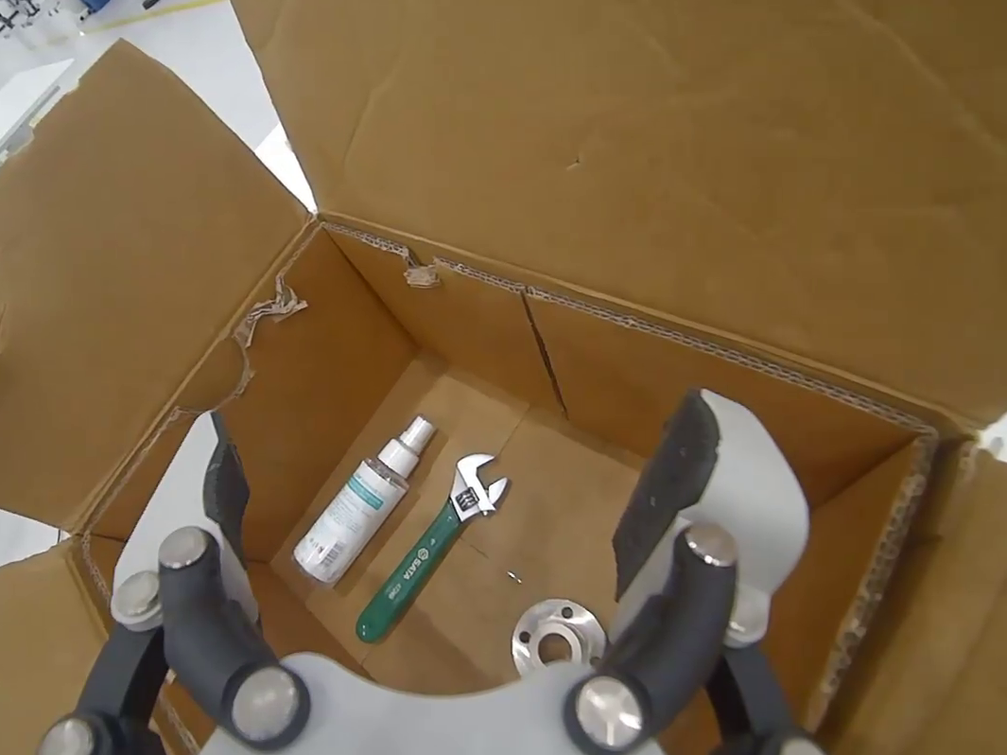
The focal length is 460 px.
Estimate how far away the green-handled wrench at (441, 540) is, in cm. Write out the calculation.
True size ~ 15.2 cm
Edge pixels: (377, 643), (495, 457)
Size in the image = sqrt((495 - 377)**2 + (643 - 457)**2) = 220 px
Distance from the camera = focal length * true size / size in the image = 460 * 15.2 / 220 = 31.8 cm
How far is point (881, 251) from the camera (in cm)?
10.4
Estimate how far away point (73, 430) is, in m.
0.227
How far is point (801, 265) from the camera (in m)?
0.120
